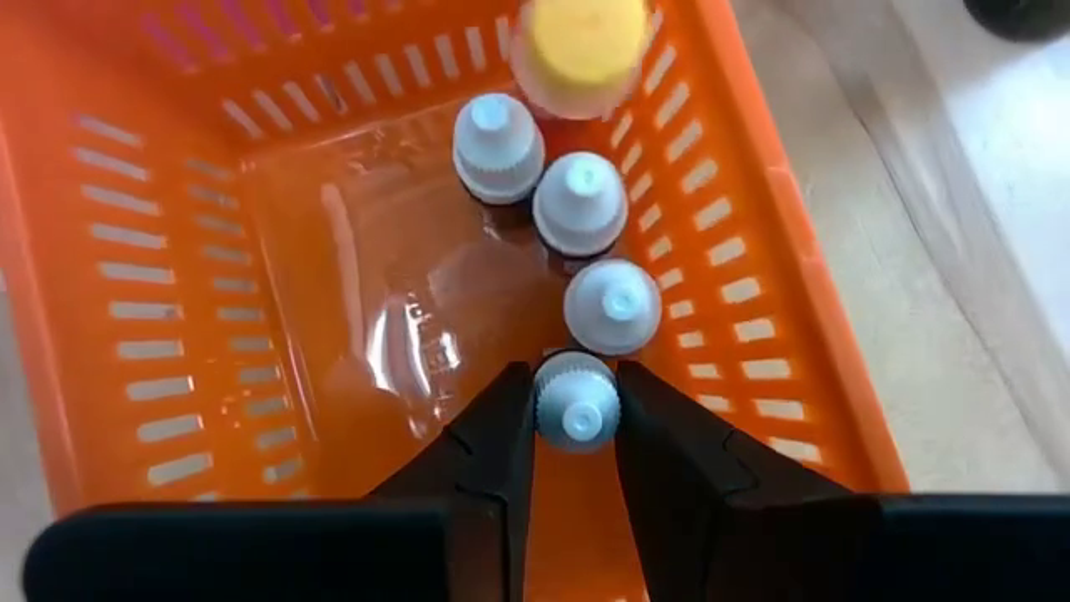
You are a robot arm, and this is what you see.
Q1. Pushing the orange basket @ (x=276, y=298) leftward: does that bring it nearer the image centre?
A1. no

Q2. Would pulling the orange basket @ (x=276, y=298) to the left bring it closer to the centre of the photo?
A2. no

